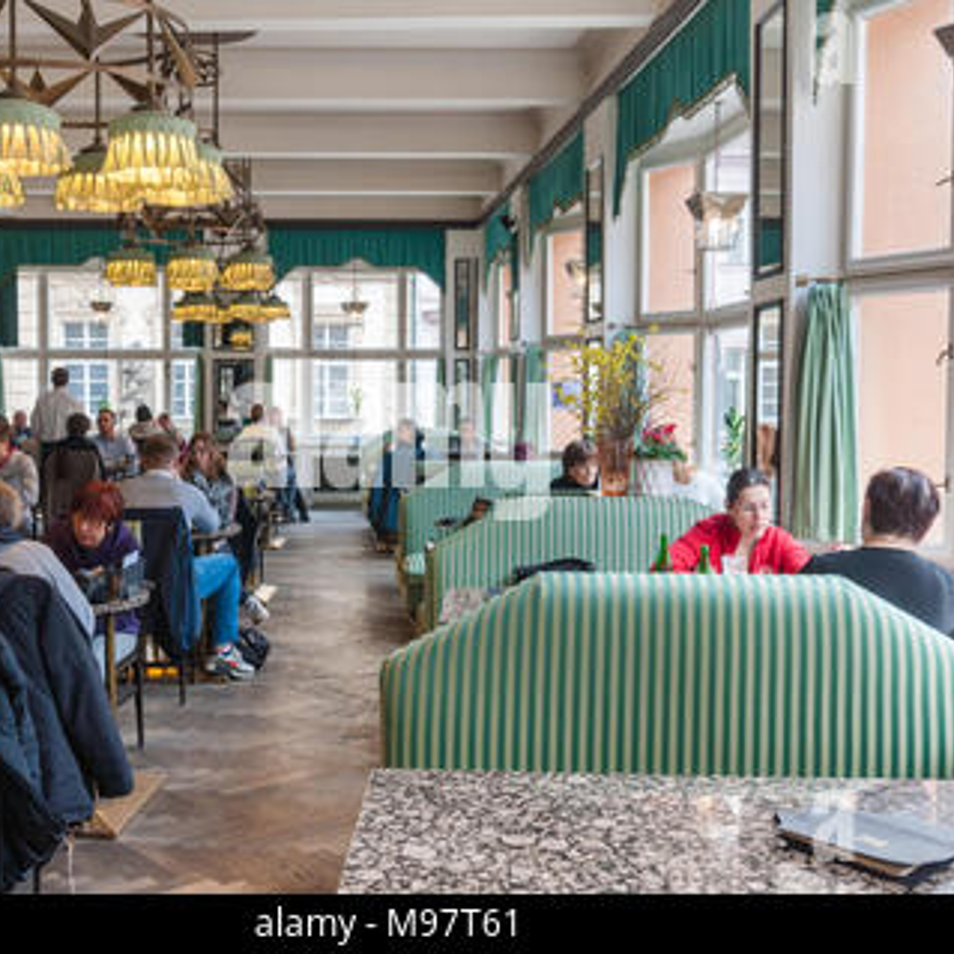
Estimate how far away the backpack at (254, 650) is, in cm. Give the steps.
Endpoints: (254, 626), (254, 669)
Real size ≈ 22.5 cm
Size in the image = 669 − 626 = 43 px
Focal length ≈ 1200 px
Distance = focal length × real size / size in the image = 1200 × 22.5 / 43 = 627.9 cm
